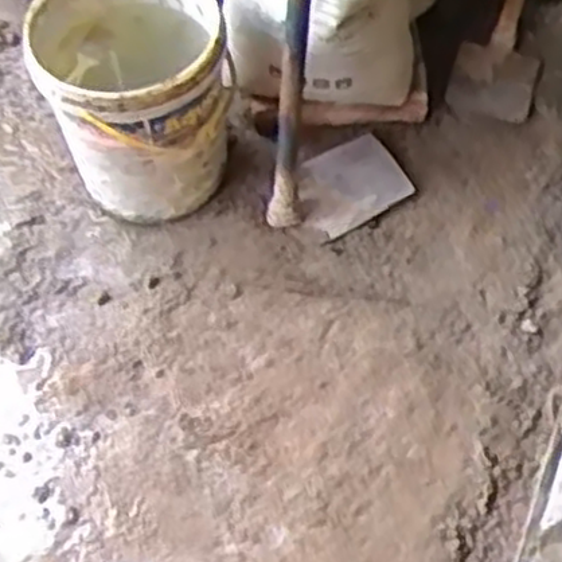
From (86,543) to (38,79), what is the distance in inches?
28.28

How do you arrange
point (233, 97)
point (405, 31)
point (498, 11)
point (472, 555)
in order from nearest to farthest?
point (472, 555) → point (405, 31) → point (233, 97) → point (498, 11)

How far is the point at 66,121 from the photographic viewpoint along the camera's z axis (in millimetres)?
1549

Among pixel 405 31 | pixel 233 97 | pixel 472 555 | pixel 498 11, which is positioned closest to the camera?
pixel 472 555

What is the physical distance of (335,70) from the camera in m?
1.62

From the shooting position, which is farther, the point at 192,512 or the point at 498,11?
the point at 498,11

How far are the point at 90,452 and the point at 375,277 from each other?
1.824ft

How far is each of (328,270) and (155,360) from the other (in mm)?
335

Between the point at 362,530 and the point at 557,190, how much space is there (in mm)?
741

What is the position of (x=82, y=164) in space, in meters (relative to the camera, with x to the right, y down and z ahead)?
(-0.334, -0.197, 1.643)

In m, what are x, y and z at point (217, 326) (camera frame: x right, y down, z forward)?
(-0.108, 0.076, 1.644)

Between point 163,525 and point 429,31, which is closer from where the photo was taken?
point 163,525

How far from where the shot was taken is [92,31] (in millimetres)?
1669

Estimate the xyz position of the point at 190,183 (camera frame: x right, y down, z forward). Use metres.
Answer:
(-0.159, -0.172, 1.695)

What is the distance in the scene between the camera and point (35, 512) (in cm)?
151.3

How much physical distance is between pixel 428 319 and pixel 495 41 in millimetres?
660

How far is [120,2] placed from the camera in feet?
5.31

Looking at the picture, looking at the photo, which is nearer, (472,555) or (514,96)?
(472,555)

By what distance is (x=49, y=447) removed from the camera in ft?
5.11

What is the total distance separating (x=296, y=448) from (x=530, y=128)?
78.9 centimetres

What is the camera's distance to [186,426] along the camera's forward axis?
1.56 metres

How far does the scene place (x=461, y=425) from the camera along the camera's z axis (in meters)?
1.52

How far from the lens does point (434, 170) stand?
1.81m
